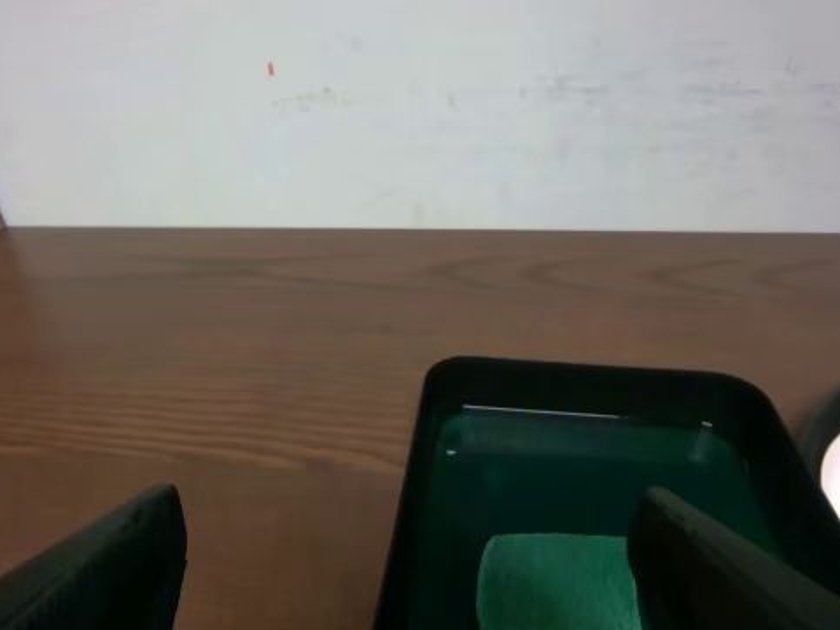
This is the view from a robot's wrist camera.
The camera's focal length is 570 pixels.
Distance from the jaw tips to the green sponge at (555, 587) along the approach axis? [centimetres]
~8.3 centimeters
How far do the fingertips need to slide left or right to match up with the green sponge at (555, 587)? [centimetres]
5.9 centimeters to the right
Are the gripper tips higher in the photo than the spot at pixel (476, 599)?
yes
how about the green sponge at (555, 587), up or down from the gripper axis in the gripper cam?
down
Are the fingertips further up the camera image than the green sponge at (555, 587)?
yes
